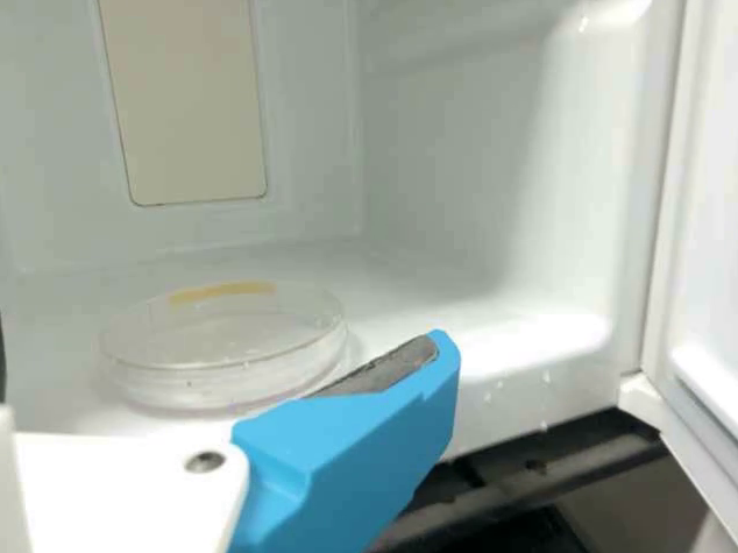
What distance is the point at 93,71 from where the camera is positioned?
35.1 cm

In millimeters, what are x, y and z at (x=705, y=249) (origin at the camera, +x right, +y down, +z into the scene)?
(117, -9, 182)

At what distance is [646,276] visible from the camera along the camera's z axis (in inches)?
8.78

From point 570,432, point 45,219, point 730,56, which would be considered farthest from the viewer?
point 45,219

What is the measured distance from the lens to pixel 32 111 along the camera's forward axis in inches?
13.64

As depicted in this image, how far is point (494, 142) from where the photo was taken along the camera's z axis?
284mm

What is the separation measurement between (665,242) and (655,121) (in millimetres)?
47

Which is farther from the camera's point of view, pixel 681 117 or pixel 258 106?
pixel 258 106

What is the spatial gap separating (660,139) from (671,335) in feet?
0.250

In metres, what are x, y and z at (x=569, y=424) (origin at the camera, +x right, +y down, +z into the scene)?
(0.092, 0.068, 0.242)

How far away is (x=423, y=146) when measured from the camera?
0.351 meters

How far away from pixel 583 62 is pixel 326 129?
0.227 m

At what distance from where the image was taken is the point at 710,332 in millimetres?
180

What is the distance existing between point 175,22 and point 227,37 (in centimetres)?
3.5

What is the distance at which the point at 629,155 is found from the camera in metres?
0.209

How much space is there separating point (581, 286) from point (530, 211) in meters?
0.048

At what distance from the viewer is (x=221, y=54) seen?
37.0 cm

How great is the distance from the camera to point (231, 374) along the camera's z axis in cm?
17.6

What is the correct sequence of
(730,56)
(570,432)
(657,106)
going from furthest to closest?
1. (570,432)
2. (657,106)
3. (730,56)

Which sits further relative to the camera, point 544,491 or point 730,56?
point 544,491

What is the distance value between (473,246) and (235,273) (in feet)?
0.524

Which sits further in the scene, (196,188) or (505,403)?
(196,188)

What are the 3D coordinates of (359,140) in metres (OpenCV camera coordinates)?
(-0.008, -0.109, 0.421)
